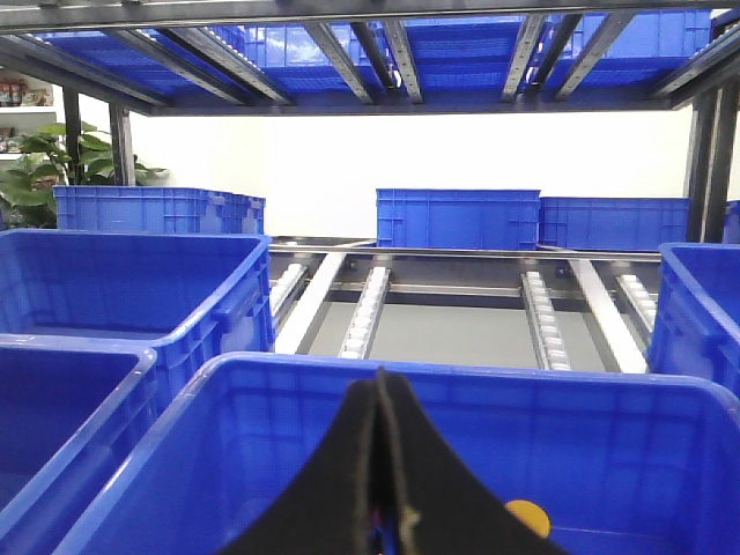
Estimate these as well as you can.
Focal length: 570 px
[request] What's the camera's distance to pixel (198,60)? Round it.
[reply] About 1.7 m.
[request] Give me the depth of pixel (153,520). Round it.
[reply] About 0.4 m.
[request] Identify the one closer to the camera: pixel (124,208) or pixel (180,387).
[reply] Pixel (180,387).
